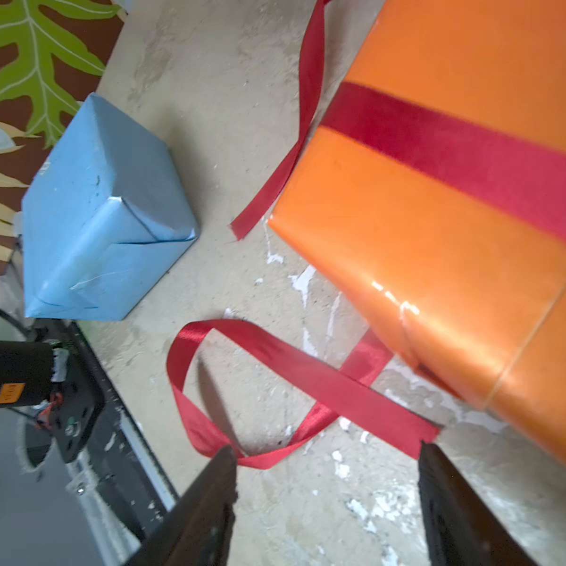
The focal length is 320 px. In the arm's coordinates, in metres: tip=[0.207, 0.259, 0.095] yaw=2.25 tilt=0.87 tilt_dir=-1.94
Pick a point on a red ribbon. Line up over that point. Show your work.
Red ribbon: pixel (537, 180)
Where the gripper would land: (410, 426)
Error right in the picture ≈ 0.063 m
Error up in the picture ≈ 0.072 m
Picture right, in the arm's axes = (cos(yaw), sin(yaw)) = (cos(2.25), sin(2.25)) = (-0.628, 0.778)
Picture up, in the arm's axes = (-sin(yaw), cos(yaw)) = (-0.778, -0.628)
Move = error right × picture right + error up × picture up = 0.063 × (-0.628, 0.778) + 0.072 × (-0.778, -0.628) = (-0.096, 0.004) m
New position = tip + move = (0.207, 0.259) + (-0.096, 0.004) = (0.111, 0.263) m
Length of the move = √((-0.096)² + 0.004²) = 0.096 m
Lined up before moving (within 0.02 m)? 0.096 ≥ 0.02, so no
